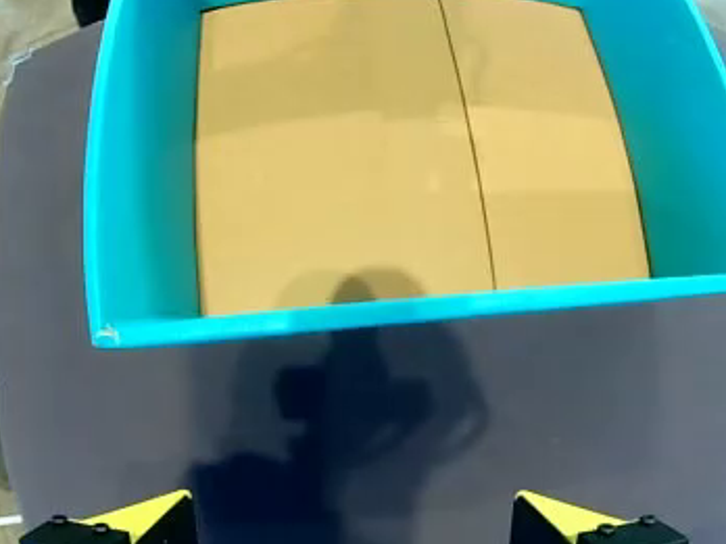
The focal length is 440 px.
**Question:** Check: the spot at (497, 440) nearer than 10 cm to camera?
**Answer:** no

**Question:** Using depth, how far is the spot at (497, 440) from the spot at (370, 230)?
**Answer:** 18.1 cm

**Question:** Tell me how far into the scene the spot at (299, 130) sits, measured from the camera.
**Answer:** 32.3 cm

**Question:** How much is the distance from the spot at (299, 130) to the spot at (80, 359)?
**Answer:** 25.2 cm

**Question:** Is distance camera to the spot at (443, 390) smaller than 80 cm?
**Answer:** yes

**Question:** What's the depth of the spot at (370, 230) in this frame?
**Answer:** 31.5 cm

